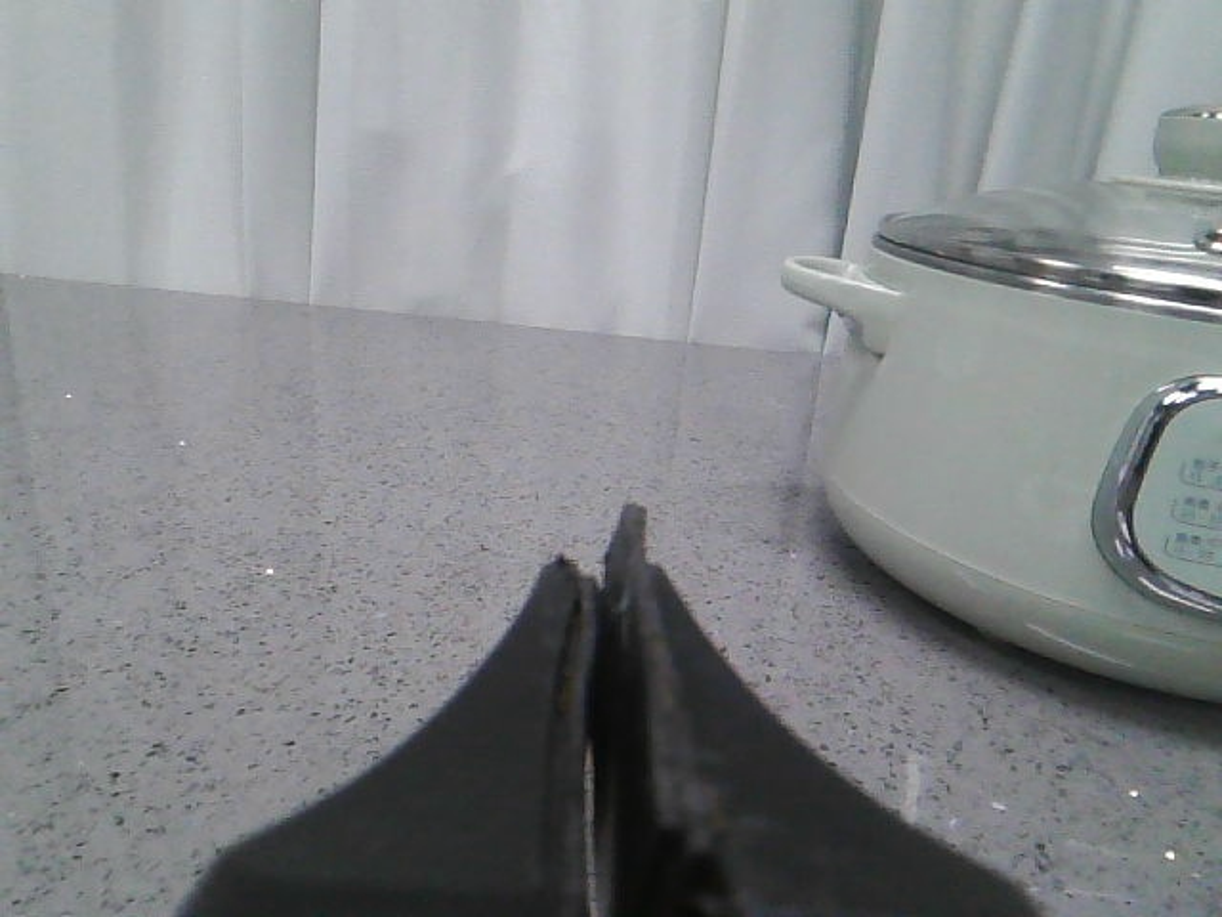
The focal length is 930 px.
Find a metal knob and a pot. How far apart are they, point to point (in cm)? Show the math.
Metal knob: at (1190, 132), depth ≈ 34.7 cm
Pot: at (1024, 430), depth ≈ 30.1 cm
Gap across the image ≈ 13.5 cm
Depth gap = 34.7 - 30.1 = 4.6 cm
Total distance = √(gap across the image² + depth gap²) = √(13.5² + 4.6²) = 14.3 cm
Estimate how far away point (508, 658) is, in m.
0.087
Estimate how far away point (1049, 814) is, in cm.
25.6
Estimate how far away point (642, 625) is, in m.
0.097
